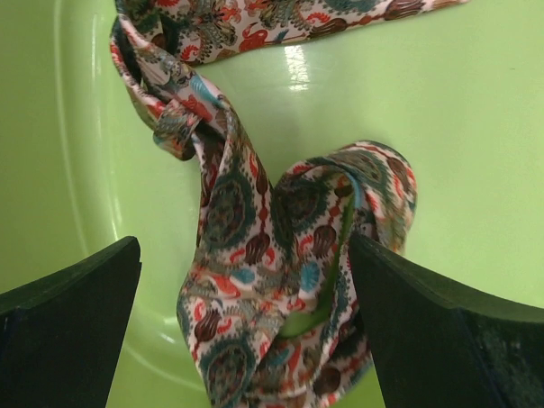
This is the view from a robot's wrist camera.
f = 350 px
Q1. For alignment with the lime-green tray at pixel column 68, row 174, would you move the gripper left or right?
1) left
2) right
A1. 1)

Q2. What's the depth of the lime-green tray at pixel column 68, row 174 in this frame?
1) 3 cm
2) 10 cm
3) 5 cm
4) 19 cm
A2. 4)

